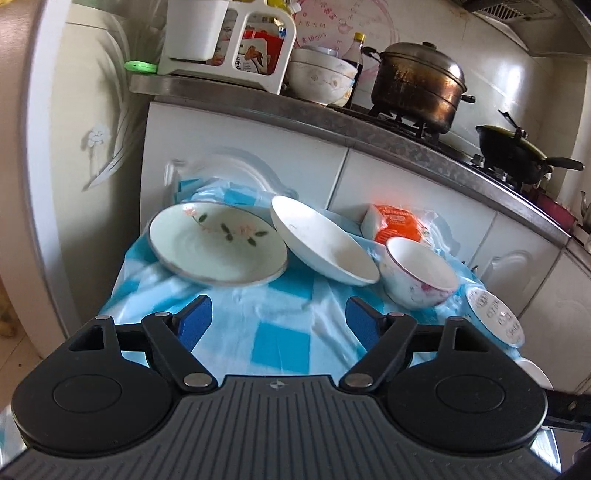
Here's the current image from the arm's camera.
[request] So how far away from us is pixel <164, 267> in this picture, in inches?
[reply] It's roughly 10.3 inches from the lens.
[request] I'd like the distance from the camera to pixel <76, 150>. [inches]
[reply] It's roughly 14.0 inches from the lens.
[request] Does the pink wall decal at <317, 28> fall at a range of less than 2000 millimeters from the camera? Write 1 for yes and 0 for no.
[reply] 1
